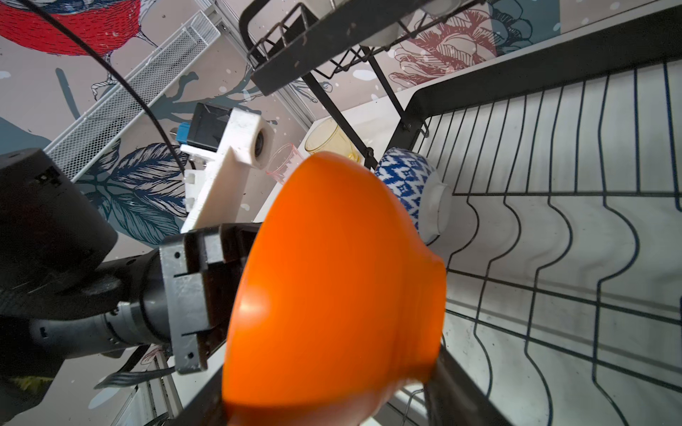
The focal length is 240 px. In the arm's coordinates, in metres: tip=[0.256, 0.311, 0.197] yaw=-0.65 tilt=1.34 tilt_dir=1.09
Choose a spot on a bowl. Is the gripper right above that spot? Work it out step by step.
Bowl: at (332, 276)
Going straight down, the gripper lands at: (464, 410)
Error right in the image: about 0.025 m, after correcting for the viewing angle (in raw pixels, the point is left of the landing spot)
Error up in the image: about 0.002 m
Image right, in the arm's axes = (cos(yaw), sin(yaw)) = (cos(-0.65), sin(-0.65)) = (0.796, -0.605)
Image up, in the arm's axes = (-sin(yaw), cos(yaw)) = (0.605, 0.796)
Move = error right * image right + error up * image up = 0.025 * (0.796, -0.605) + 0.002 * (0.605, 0.796) = (0.021, -0.014) m
Target = tip + move = (0.256, 0.311) + (0.021, -0.014) = (0.277, 0.297) m
Length of the move = sqrt(0.021^2 + (-0.014)^2) = 0.025 m
Lined up (within 0.02 m)? 0.025 >= 0.02, so no
